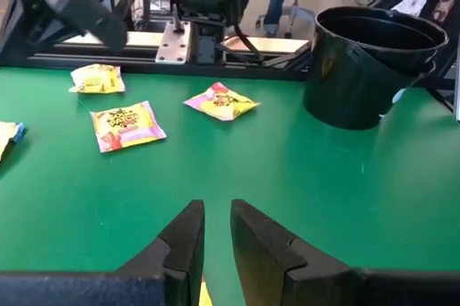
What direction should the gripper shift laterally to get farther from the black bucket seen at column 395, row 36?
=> left
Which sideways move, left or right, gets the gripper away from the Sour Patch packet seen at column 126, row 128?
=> right
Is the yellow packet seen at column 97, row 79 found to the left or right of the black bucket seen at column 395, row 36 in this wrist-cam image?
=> left
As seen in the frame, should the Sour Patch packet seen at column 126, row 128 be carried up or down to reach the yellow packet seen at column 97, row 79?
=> up
